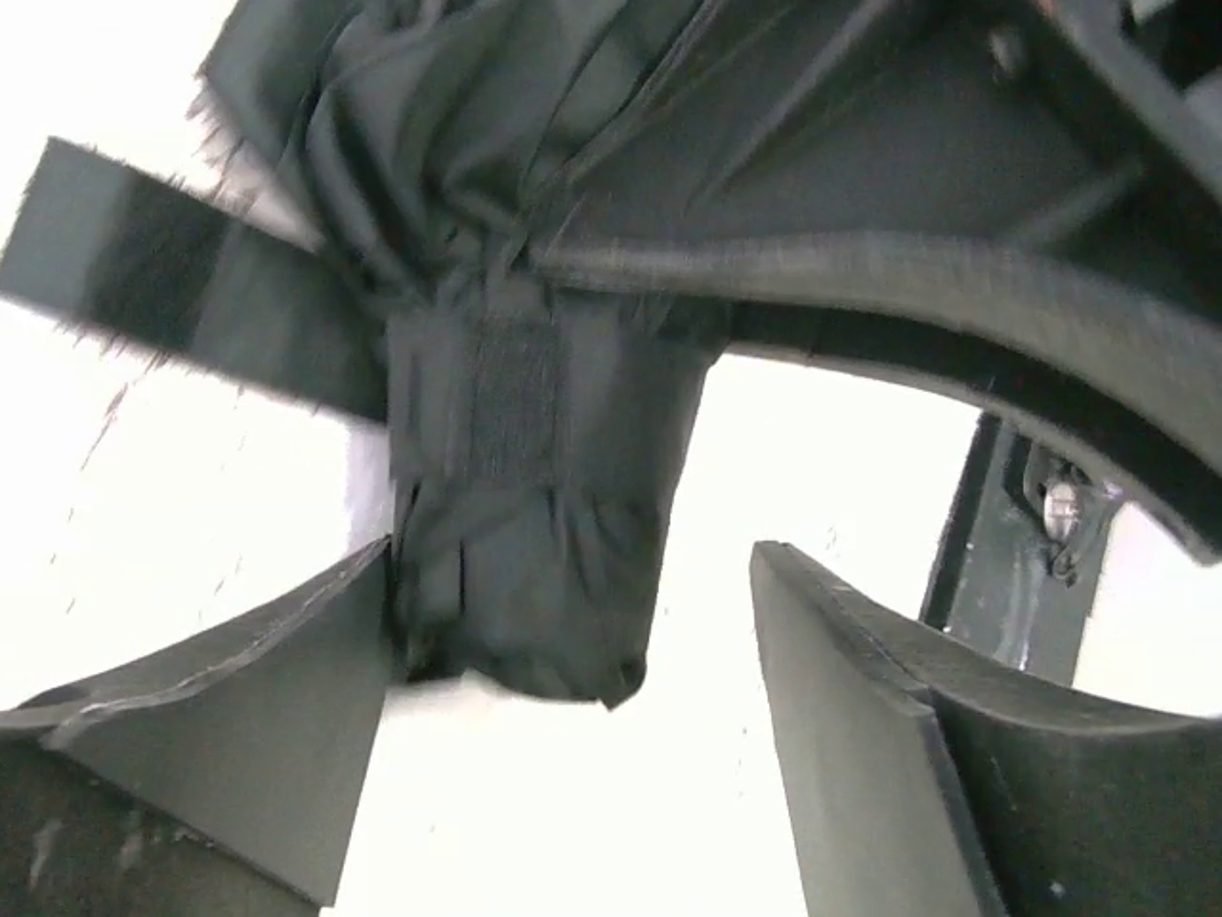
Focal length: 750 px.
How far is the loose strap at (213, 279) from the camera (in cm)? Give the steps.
Physical size ≈ 2.8 cm
Edges: (182, 360), (237, 219)
Size in the image = √((237 − 182)² + (360 − 219)²) = 151 px
Depth = focal length × physical size / size in the image = 750 × 2.8 / 151 = 13.9 cm
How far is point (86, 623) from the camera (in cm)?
12.3
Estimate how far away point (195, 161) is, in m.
0.132
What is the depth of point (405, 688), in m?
0.158
